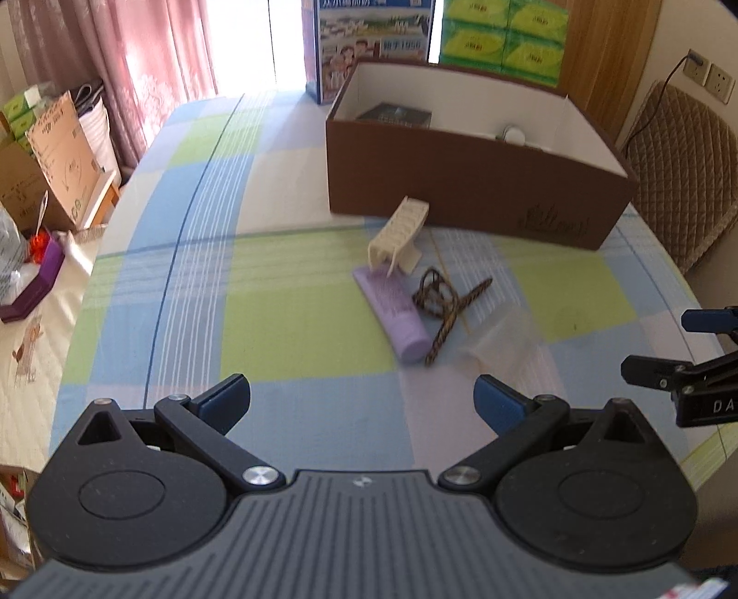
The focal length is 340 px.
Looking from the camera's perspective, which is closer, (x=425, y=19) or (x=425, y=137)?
(x=425, y=137)

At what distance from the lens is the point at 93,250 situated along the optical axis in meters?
0.73

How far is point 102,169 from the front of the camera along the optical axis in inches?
43.89

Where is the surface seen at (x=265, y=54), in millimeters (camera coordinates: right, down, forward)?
(-449, -1124, 1282)

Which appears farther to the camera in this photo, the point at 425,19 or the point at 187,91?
the point at 187,91

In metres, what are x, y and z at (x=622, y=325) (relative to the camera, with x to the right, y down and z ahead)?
(0.292, 0.034, 0.305)

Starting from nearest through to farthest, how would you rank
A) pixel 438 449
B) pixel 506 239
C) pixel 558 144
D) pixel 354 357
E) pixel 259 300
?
pixel 438 449
pixel 354 357
pixel 259 300
pixel 506 239
pixel 558 144

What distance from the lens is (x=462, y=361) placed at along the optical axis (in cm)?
28.5

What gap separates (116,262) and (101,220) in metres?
0.96

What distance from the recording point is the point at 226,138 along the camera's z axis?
49.9cm

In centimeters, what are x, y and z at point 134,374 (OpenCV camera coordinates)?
(-21.2, 7.5, 26.6)

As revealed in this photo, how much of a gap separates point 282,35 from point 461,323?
5.249 feet

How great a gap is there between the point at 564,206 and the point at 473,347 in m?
0.20

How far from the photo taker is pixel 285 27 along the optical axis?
47.44 inches

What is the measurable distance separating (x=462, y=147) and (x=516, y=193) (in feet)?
0.27

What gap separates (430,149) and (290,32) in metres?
1.48

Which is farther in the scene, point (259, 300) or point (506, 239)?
point (506, 239)

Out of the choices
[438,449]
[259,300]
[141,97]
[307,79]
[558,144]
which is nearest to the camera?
[438,449]

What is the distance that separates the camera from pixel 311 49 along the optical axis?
0.49 metres

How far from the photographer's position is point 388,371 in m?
0.28

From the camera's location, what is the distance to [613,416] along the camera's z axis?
0.07m

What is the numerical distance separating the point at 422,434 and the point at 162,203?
1.397 ft

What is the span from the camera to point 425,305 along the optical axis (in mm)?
314
